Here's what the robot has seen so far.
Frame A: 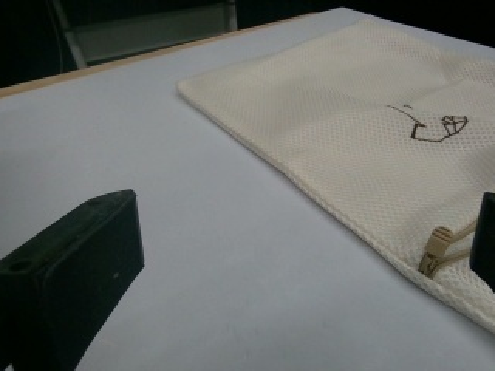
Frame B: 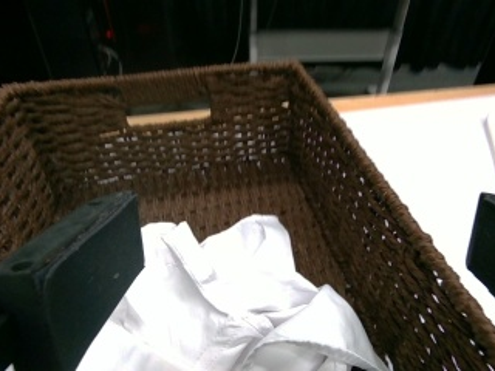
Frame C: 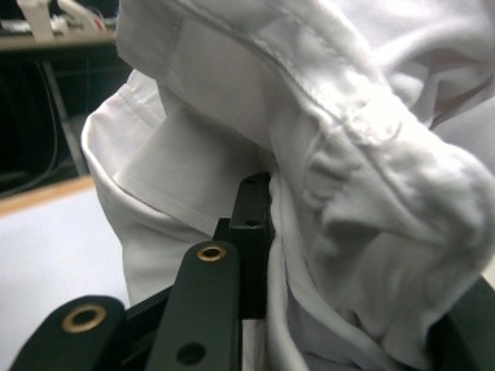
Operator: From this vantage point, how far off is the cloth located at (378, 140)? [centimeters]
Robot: 5.7
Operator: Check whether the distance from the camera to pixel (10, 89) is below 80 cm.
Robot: no
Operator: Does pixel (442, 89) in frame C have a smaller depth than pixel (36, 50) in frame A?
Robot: yes
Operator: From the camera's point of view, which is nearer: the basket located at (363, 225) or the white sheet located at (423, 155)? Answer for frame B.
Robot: basket
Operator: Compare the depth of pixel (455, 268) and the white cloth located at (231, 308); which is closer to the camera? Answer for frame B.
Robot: white cloth located at (231, 308)
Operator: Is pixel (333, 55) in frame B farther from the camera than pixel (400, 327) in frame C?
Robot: yes
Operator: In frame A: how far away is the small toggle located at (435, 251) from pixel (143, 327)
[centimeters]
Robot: 16.1
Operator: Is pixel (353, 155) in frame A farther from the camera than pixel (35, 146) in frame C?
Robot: no
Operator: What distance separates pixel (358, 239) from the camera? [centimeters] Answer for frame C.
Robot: 6.2
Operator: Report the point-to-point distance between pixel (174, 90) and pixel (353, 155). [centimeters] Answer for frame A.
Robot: 21.8
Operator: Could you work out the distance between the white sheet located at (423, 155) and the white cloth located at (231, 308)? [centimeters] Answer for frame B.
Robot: 32.1
